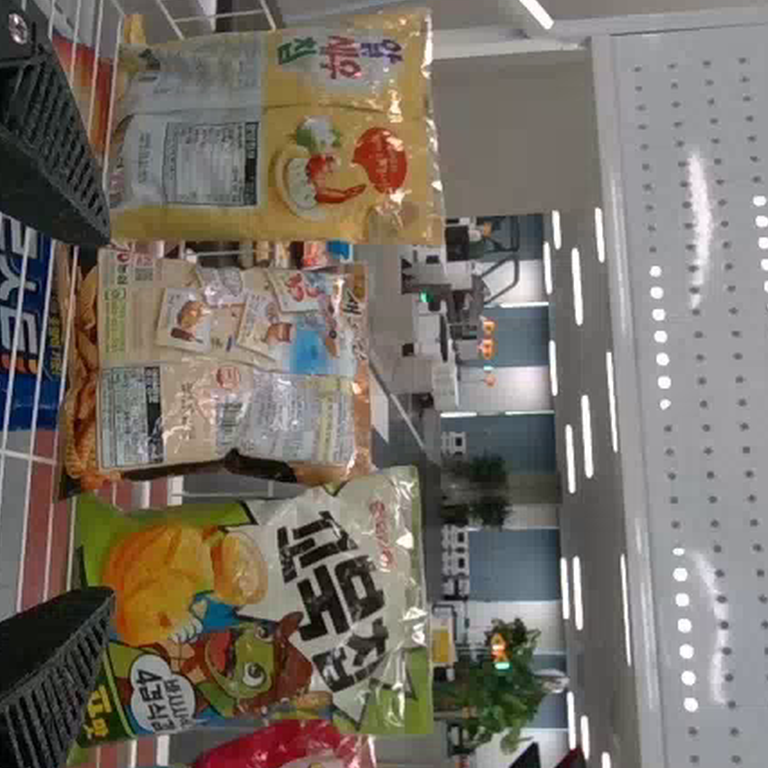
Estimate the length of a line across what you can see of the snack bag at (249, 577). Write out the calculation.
Actual span ~ 12.8 cm
Edges: (247, 502), (255, 714)
Apparent span = sqrt((255 - 247)**2 + (714 - 502)**2) = 212 px
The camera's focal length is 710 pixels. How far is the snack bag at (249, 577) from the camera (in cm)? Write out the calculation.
Depth = focal length * actual span / apparent span = 710 * 12.8 / 212 = 42.9 cm
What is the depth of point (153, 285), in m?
0.44
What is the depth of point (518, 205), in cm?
239.5
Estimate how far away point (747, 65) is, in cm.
51.0
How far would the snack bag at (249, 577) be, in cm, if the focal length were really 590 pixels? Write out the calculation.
Depth = focal length * actual span / apparent span = 590 * 12.8 / 212 = 35.6 cm
